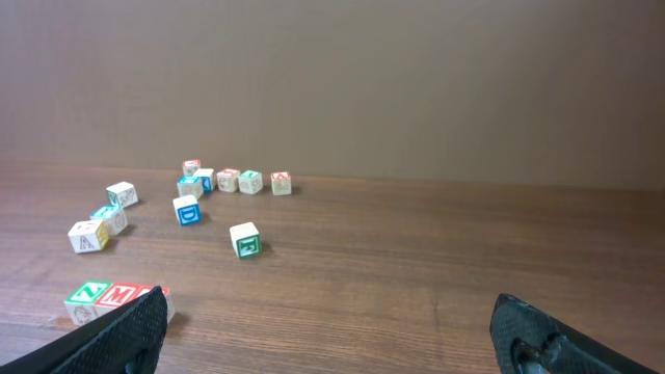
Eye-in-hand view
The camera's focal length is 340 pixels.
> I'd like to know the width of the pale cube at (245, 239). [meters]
About 0.032 meters.
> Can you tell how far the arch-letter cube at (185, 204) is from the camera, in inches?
About 18.9 inches.
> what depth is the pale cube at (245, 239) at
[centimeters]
About 40.8 centimeters.
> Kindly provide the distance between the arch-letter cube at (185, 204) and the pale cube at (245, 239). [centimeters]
About 13.2 centimeters.
